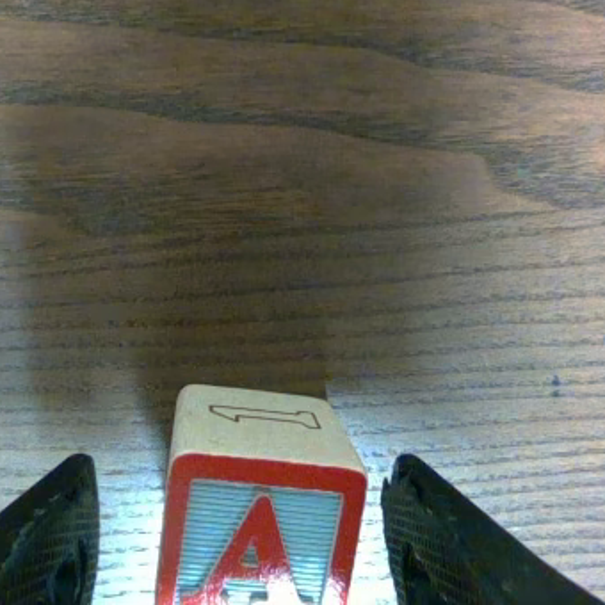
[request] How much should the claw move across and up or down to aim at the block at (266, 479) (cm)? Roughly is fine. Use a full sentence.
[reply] Before approaching the block at (266, 479), the arm must first move 1 cm to the right and 1 cm up.
